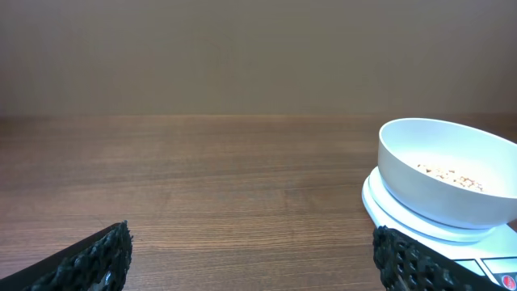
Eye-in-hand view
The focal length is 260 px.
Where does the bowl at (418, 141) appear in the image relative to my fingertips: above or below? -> above
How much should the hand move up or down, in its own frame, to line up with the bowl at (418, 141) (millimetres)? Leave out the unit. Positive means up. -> -85
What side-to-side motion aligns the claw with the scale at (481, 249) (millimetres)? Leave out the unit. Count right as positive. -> 236
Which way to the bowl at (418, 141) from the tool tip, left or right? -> right
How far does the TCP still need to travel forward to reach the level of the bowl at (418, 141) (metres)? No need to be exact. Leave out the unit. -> 0.27
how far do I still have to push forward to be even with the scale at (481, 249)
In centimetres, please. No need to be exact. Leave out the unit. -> 13
